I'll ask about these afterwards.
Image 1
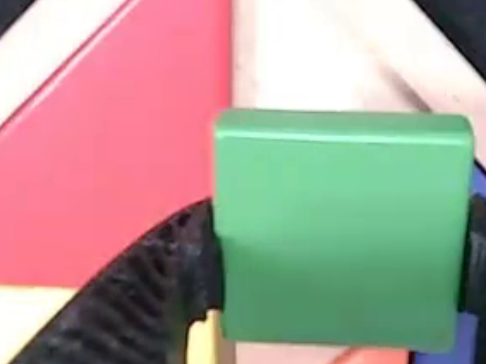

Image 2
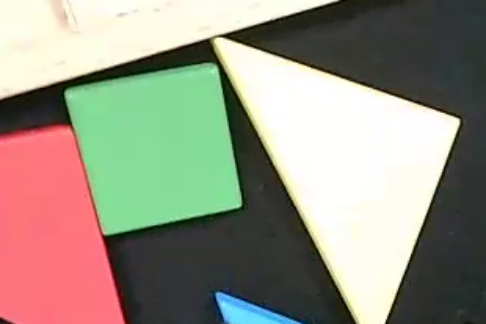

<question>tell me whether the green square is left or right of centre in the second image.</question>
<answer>left</answer>
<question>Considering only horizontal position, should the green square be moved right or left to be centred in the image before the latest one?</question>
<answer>left</answer>
